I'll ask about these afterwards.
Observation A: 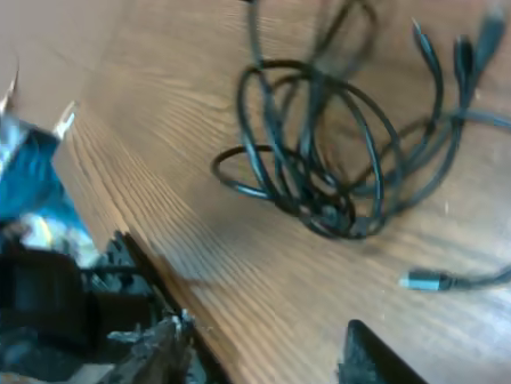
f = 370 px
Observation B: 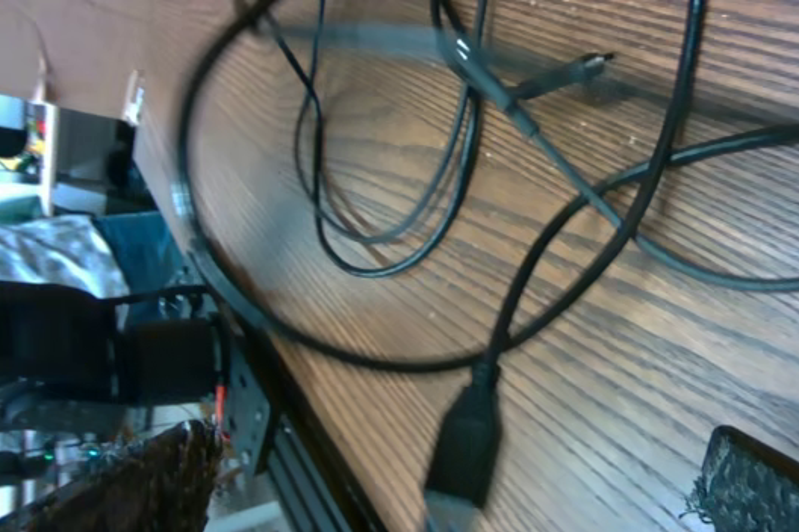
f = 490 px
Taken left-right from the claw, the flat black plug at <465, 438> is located 2 mm left.
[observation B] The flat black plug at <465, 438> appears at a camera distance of 228 mm.
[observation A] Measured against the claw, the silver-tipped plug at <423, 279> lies right.
